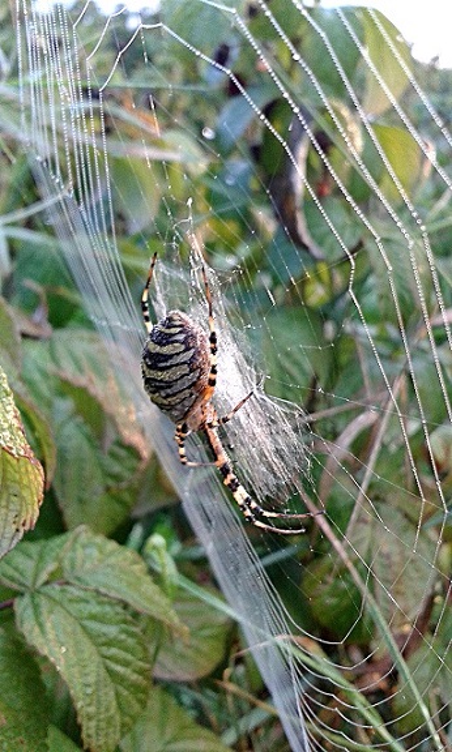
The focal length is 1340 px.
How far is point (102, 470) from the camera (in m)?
0.172
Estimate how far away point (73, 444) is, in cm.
17.3
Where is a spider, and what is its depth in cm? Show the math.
Location: (193, 392)
Opposite edges: (152, 259), (261, 528)
Apparent size = sqrt((261 - 152)^2 + (528 - 259)^2) = 290 px
Real size ≈ 3.2 cm
Depth = focal length * real size / apparent size = 1340 * 3.2 / 290 = 14.8 cm
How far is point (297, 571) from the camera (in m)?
0.164
